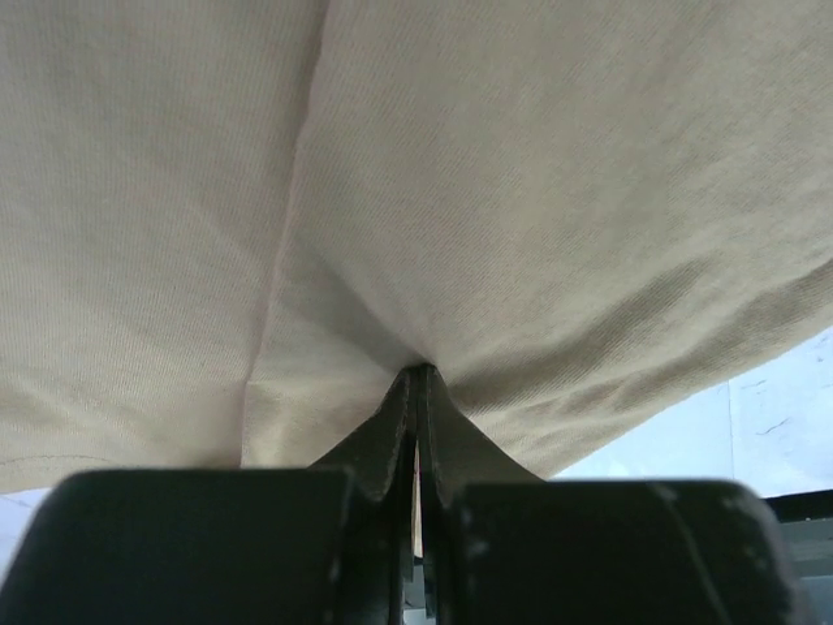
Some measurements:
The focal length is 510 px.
Q: Distance between end-effector fingertips and the tan cloth at (270, 205)? Use a full sentence.
A: The gap from the gripper tips to the tan cloth at (270, 205) is around 6.9 cm.
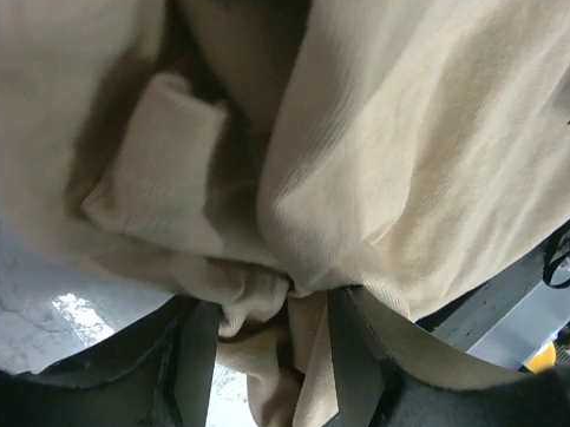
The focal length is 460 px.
Q: Distance between end-effector fingertips and the tan fabric at (228, 135)? Use a full sentence.
A: The gap from the gripper tips to the tan fabric at (228, 135) is around 6.2 cm.
